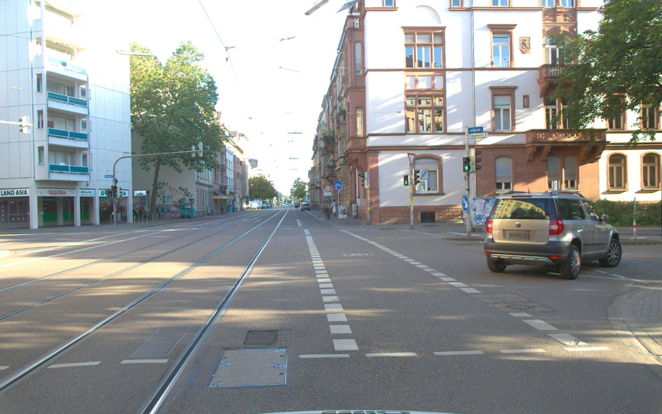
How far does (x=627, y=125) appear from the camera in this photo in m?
37.9

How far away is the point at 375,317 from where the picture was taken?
7.35m

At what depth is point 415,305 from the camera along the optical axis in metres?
8.15

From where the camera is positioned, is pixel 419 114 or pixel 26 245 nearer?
pixel 26 245

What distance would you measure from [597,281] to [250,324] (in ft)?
22.7

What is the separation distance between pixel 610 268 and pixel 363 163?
2650 cm

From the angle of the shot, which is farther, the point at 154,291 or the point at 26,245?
the point at 26,245

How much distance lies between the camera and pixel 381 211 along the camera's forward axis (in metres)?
36.5

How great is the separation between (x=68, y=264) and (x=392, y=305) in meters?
11.3

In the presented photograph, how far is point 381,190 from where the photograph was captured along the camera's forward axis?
36.7 m

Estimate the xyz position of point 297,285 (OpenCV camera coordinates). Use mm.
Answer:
(-718, 1433, 10187)

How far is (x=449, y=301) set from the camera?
27.8ft

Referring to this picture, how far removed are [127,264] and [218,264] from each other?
2.64m

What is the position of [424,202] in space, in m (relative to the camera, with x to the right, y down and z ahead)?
(5.82, -0.07, 36.83)

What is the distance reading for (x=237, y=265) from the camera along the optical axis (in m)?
14.1

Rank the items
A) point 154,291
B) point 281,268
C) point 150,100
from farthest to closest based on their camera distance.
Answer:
1. point 150,100
2. point 281,268
3. point 154,291

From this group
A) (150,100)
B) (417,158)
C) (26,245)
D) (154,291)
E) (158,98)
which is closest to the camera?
(154,291)

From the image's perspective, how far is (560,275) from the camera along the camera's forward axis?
11141 mm

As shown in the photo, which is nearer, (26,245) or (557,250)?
(557,250)

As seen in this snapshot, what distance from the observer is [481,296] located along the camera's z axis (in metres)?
8.91

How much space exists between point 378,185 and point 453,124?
6.40 metres

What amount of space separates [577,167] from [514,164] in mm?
4379

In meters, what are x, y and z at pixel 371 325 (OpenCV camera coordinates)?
(0.44, 1.44, 6.90)
